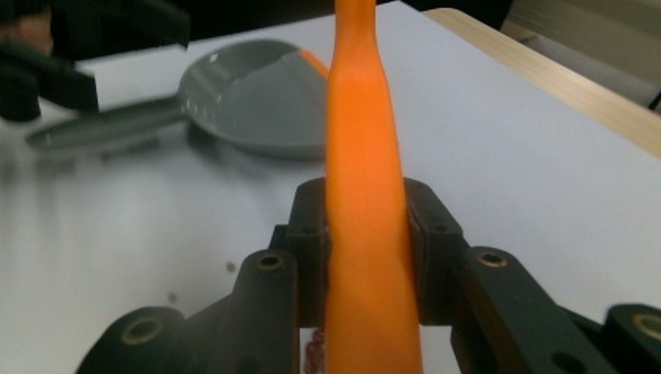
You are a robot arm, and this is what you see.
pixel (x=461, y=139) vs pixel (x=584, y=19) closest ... pixel (x=461, y=139)
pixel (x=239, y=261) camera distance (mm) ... 213
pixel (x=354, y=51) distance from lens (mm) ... 96
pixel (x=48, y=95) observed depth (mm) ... 156
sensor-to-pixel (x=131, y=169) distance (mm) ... 266
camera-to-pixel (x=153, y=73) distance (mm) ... 360
